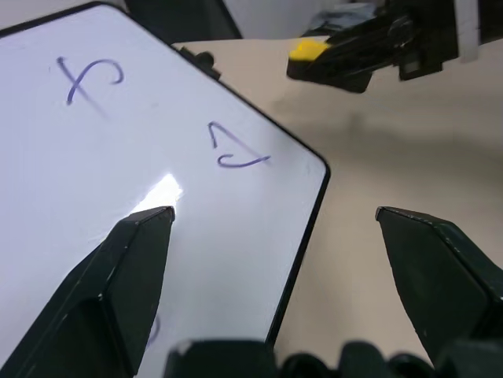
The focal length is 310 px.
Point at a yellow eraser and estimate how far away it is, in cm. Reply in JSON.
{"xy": [310, 49], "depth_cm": 23.0}
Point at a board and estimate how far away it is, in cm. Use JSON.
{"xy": [115, 129], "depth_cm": 15.6}
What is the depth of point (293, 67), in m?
0.240
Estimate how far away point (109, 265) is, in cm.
6.4
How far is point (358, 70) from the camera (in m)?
0.209
